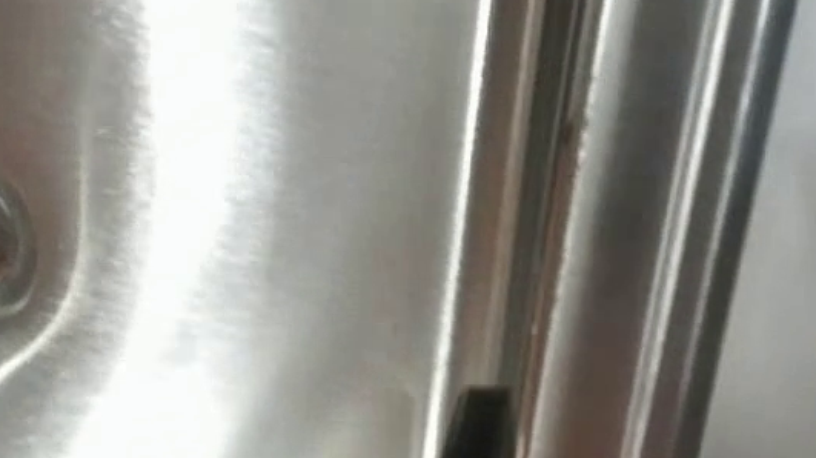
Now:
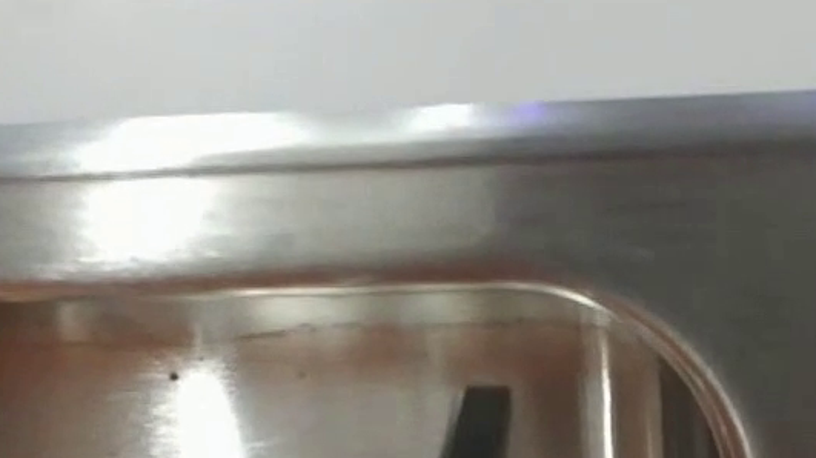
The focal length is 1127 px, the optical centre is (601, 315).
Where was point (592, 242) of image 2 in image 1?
out of view
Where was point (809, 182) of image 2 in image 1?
out of view
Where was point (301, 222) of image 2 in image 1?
out of view
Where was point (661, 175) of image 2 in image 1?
out of view
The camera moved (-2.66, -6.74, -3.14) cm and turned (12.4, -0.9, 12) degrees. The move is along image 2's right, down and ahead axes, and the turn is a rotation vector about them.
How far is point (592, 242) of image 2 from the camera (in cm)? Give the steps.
Match in image 1: out of view, so can't triangulate
Depth by eye ≈ 20.1 cm
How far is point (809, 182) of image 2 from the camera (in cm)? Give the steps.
Match in image 1: out of view, so can't triangulate
Depth by eye ≈ 19.6 cm
